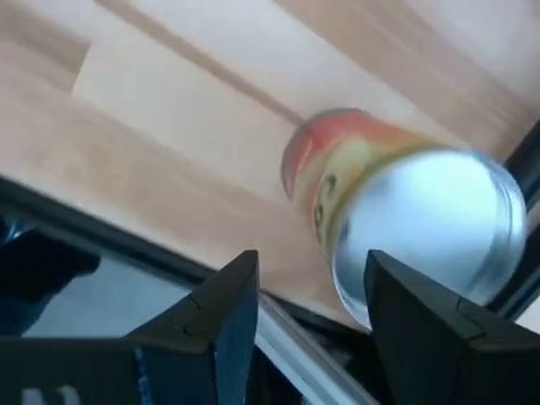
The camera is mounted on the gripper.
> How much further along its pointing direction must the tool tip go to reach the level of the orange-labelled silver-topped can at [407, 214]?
1.0 in
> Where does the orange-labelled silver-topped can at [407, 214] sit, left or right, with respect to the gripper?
right
